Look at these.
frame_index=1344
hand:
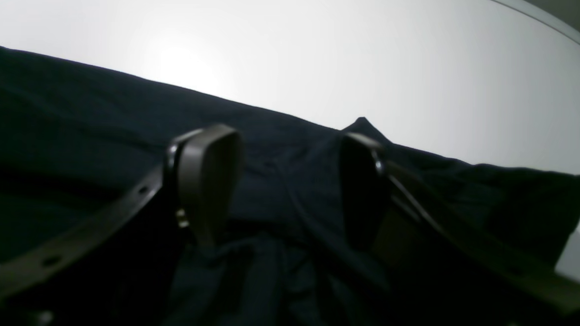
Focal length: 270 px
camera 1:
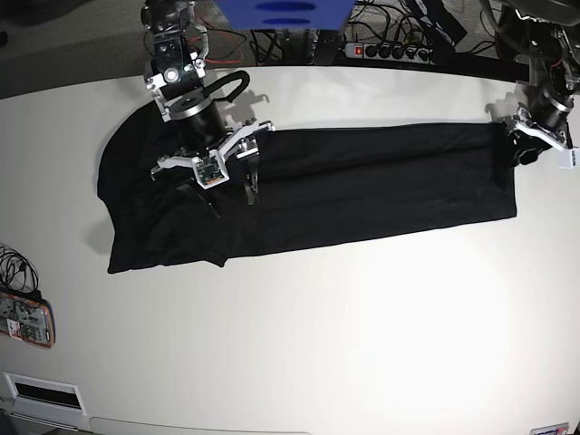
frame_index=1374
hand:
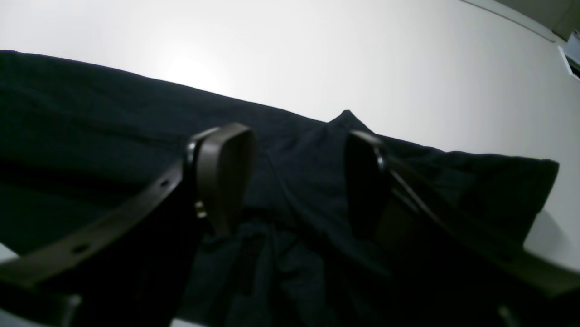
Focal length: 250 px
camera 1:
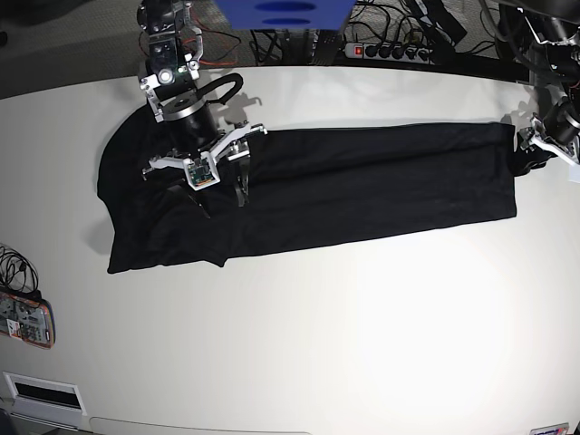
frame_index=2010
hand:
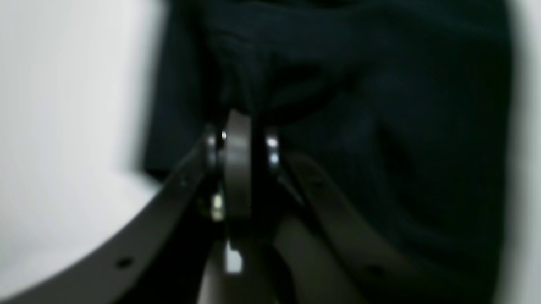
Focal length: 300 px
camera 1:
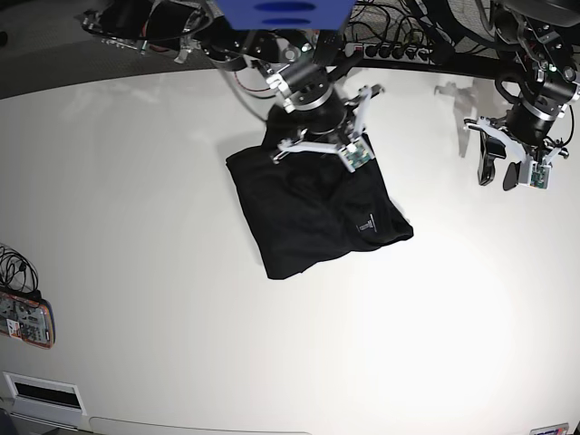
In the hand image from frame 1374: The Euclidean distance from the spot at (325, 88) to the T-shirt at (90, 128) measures 24.0cm.
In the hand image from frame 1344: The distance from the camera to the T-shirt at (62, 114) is 22.9cm.
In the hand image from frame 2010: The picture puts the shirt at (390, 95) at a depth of 18.5cm.
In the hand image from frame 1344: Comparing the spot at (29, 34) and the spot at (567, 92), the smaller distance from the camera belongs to the spot at (29, 34).
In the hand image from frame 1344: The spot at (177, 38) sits 30.4cm from the camera.
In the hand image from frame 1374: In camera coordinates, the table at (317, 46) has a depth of 31.9cm.
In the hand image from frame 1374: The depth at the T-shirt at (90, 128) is 23.0cm.
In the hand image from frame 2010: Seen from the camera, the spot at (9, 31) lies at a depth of 17.3cm.
